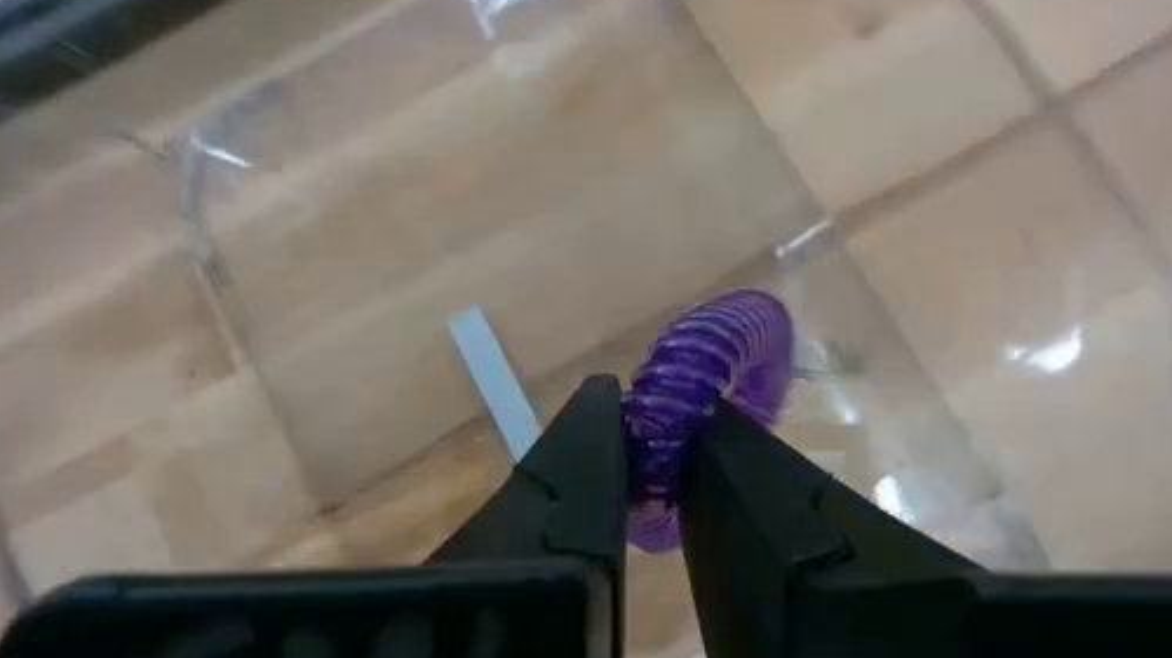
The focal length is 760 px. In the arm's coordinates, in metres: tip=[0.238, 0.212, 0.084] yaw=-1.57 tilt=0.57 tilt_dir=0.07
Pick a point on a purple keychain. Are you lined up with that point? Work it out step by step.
Purple keychain: at (705, 391)
Where the gripper would land: (647, 431)
Error right in the image ≈ 0.006 m
Error up in the image ≈ 0.003 m
Image right, in the arm's axes = (cos(yaw), sin(yaw)) = (cos(-1.57), sin(-1.57)) = (0.001, -1.000)
Image up, in the arm's axes = (-sin(yaw), cos(yaw)) = (1.000, 0.001)
Move = error right * image right + error up * image up = 0.006 * (0.001, -1.000) + 0.003 * (1.000, 0.001) = (0.003, -0.006) m
Goal = tip + move = (0.238, 0.212) + (0.003, -0.006) = (0.241, 0.206) m
Distance to move = sqrt(0.003^2 + (-0.006)^2) = 0.007 m
Lined up (within 0.02 m)? 0.007 < 0.02, so yes
